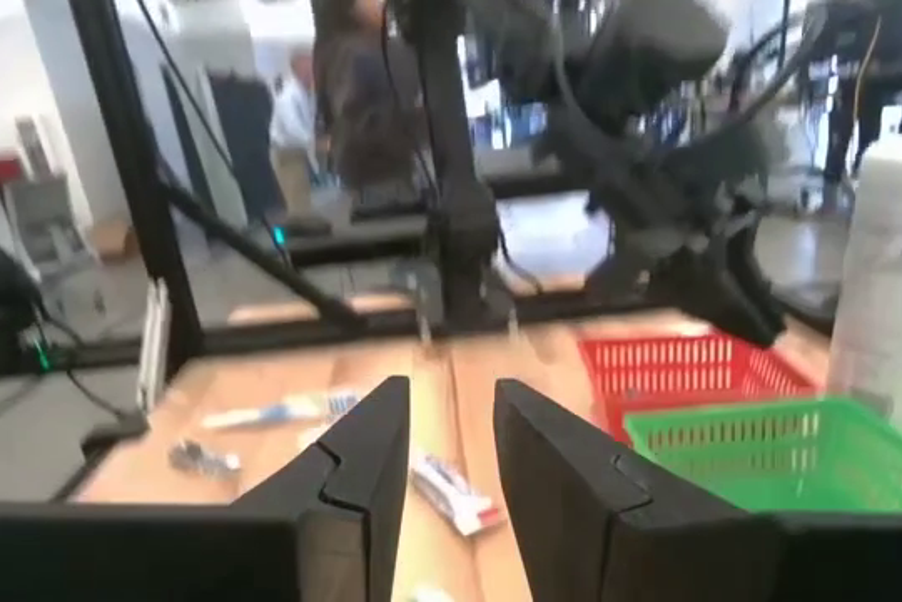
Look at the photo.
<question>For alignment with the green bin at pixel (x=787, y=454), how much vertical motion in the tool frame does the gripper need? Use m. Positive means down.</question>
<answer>0.171</answer>
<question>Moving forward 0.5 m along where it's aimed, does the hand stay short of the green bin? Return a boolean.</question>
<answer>false</answer>
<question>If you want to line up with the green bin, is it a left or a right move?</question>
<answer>right</answer>
